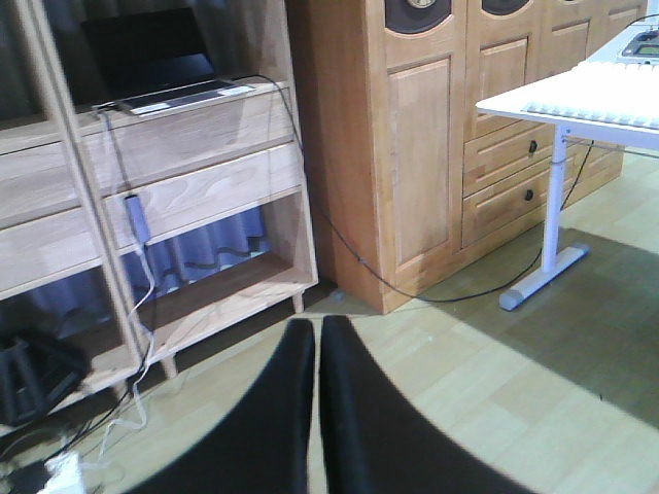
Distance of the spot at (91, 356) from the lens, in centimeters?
139.7 centimeters
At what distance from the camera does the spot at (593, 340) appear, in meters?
1.475 meters
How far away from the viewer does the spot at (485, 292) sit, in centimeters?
173.7 centimeters
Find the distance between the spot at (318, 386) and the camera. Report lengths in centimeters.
10.6 centimeters
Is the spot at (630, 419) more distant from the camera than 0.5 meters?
yes
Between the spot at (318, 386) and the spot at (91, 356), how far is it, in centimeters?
146.5 centimeters
